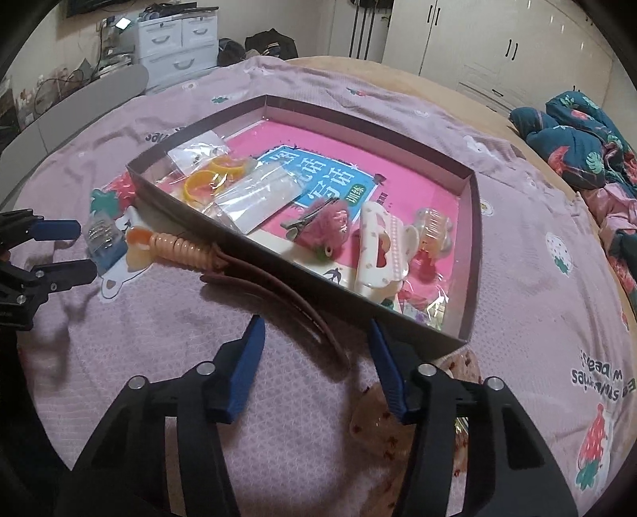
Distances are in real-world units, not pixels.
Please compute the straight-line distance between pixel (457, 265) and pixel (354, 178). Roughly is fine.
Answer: 0.13 m
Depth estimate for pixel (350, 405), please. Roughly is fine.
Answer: 0.12 m
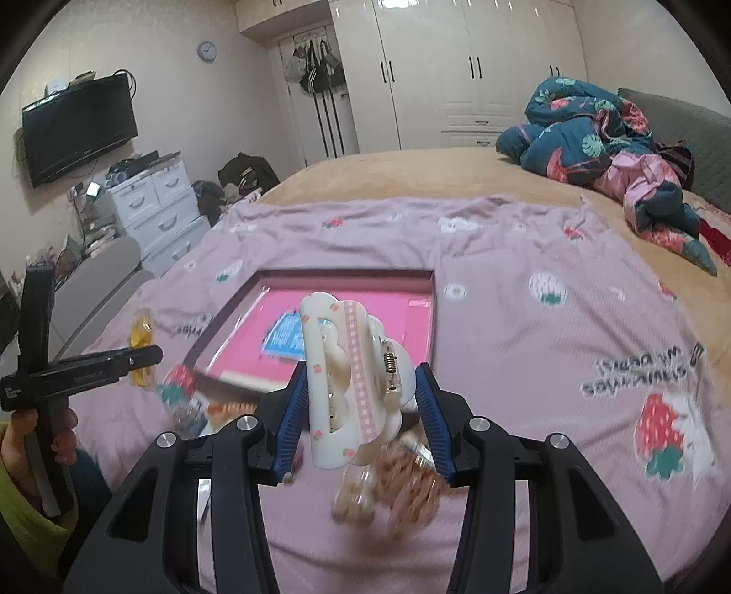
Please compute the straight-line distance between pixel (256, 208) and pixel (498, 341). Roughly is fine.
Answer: 0.82 m
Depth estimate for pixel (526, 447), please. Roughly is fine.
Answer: 0.07 m
